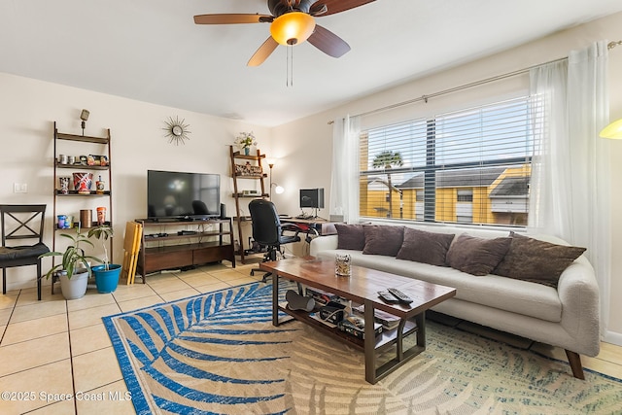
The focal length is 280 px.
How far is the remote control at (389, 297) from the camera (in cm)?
159.9
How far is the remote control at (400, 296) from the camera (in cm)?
159.7
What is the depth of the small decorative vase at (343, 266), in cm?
210.4
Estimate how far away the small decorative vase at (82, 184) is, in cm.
340.0
